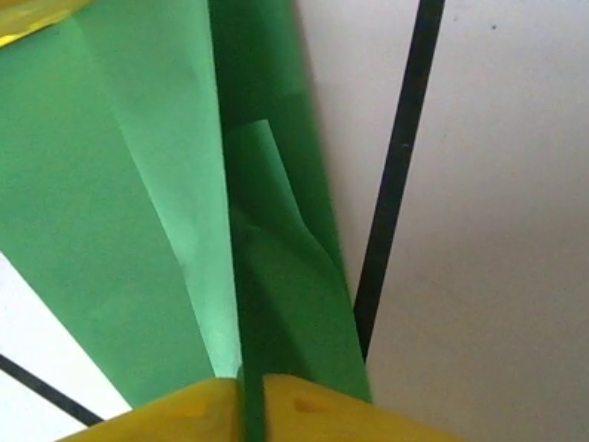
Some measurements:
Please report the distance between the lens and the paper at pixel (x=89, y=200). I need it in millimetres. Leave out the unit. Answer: 125
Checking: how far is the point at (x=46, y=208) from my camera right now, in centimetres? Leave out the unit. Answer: 13.2
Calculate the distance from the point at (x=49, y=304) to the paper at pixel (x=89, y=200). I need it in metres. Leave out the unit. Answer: 0.028
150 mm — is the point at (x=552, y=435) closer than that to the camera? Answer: yep
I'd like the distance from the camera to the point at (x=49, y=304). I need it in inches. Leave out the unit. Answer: 5.2
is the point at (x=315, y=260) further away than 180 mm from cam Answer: nope
